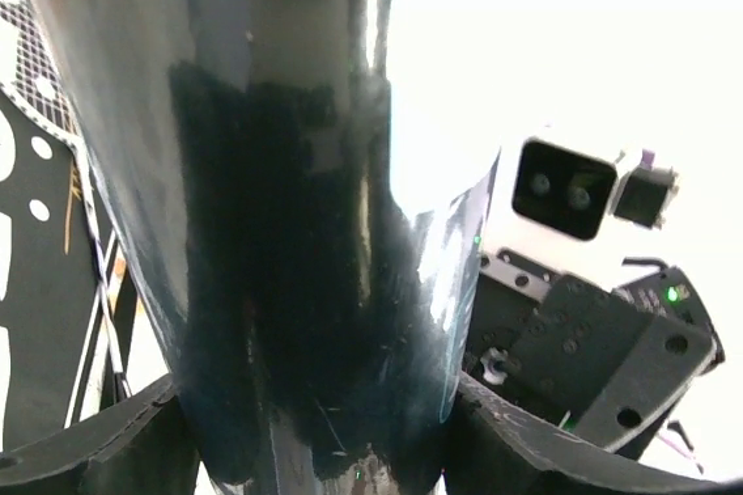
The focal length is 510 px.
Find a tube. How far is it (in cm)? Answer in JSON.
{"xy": [296, 201], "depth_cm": 6.4}
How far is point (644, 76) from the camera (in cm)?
67.0
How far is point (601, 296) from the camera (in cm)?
20.4
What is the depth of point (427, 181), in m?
0.067
